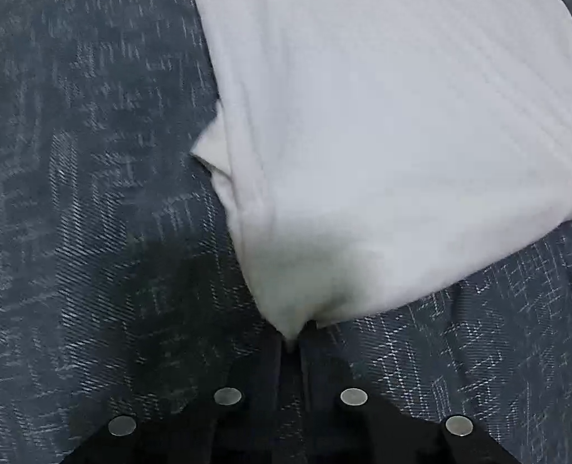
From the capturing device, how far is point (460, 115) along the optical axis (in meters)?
0.160

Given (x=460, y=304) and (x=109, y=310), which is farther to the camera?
(x=460, y=304)

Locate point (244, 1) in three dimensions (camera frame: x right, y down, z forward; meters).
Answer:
(-0.020, -0.112, 0.139)

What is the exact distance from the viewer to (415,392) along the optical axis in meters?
0.124

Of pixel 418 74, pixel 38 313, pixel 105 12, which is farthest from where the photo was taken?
pixel 418 74

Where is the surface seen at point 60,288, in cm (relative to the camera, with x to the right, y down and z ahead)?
(-7.8, 1.9, 9.9)

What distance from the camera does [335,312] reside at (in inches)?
4.85

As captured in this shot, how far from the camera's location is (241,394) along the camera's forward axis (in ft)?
0.244

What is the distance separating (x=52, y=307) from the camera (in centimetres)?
9.7

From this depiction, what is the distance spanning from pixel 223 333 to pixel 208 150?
65 mm

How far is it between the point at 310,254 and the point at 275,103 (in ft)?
0.202

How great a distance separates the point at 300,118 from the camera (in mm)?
135

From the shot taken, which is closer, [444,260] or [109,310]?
[109,310]

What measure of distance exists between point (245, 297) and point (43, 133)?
0.102m

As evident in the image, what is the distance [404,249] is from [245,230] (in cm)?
6.5

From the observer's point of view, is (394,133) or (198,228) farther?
(394,133)

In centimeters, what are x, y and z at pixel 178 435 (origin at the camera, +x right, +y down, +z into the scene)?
(-2.3, 4.3, 6.1)

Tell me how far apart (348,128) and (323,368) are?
3.91 inches

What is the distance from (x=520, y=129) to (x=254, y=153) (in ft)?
0.559

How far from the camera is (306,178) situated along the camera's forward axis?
0.132 m

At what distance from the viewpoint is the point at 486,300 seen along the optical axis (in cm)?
14.3

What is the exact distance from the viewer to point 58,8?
0.113 meters

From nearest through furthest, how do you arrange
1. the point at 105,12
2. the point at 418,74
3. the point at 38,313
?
the point at 38,313 < the point at 105,12 < the point at 418,74
